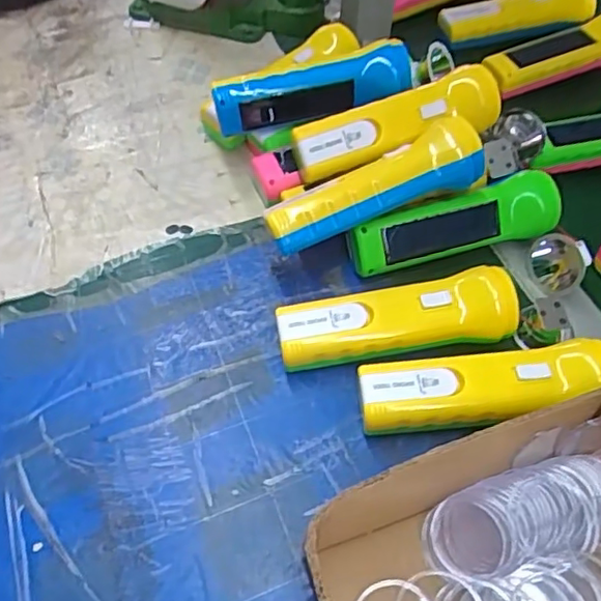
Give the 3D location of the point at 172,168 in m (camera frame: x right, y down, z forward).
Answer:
(-0.109, -0.112, 0.532)

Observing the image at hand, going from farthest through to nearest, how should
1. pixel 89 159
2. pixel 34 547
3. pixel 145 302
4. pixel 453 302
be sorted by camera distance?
pixel 89 159
pixel 145 302
pixel 453 302
pixel 34 547

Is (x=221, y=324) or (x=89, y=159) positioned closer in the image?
(x=221, y=324)

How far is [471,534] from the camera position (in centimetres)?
34.4

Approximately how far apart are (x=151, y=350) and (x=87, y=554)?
13.4cm

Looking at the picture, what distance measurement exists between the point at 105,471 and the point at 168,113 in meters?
0.336

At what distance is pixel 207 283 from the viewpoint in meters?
0.467

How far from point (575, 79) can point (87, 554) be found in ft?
2.042

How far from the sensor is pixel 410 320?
41.0cm

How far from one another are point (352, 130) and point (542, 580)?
31.7cm

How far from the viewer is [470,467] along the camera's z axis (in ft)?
1.128

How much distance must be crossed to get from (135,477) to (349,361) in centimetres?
15.4

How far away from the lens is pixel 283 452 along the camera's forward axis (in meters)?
0.393

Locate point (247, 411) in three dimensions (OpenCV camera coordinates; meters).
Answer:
(-0.035, 0.073, 0.410)

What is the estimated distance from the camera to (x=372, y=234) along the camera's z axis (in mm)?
450

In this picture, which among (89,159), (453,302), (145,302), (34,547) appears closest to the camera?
(34,547)

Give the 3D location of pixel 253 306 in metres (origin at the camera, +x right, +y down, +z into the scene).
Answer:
(-0.034, 0.004, 0.457)

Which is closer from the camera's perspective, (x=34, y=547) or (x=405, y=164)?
(x=34, y=547)

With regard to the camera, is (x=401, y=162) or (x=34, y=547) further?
(x=401, y=162)

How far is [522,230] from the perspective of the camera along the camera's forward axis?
47.3 cm

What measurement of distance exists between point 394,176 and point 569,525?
9.44 inches

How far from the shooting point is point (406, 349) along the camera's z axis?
0.416 metres

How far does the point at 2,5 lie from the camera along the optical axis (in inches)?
26.51
